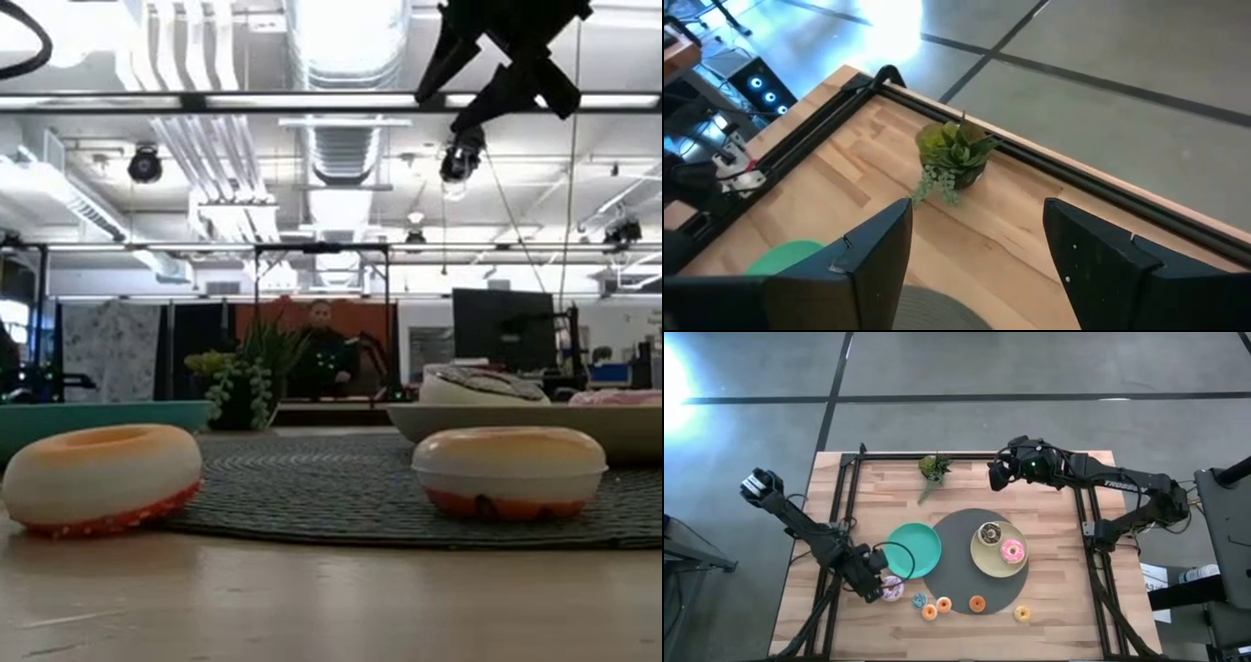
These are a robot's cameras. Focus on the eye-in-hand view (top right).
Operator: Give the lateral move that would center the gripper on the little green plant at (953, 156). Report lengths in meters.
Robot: Left 0.014 m
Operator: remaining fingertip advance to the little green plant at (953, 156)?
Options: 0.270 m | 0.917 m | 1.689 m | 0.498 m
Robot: 0.270 m
